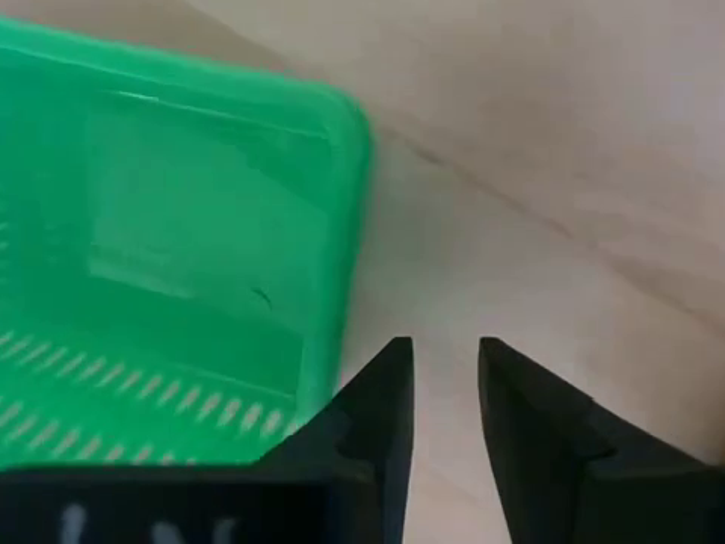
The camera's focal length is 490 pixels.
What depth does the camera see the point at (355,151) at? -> 12.9 centimetres
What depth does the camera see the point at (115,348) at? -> 17.8 centimetres
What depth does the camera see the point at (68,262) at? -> 17.1 centimetres
